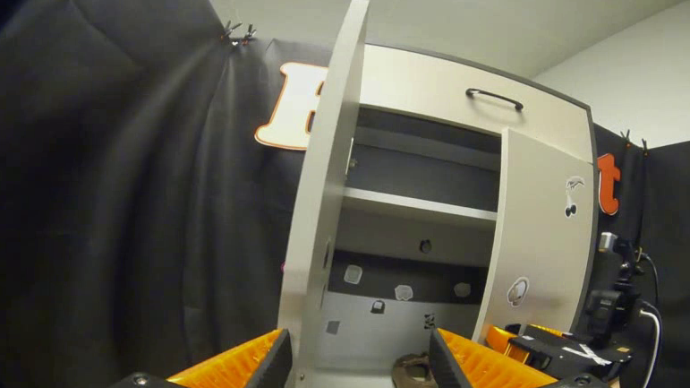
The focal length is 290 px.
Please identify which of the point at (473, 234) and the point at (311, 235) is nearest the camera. point at (311, 235)
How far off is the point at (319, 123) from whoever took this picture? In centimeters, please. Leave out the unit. 17.6
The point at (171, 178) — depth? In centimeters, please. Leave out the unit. 59.6
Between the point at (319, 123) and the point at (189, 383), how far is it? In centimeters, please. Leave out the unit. 17.2
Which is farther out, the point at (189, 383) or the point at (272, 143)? point at (272, 143)
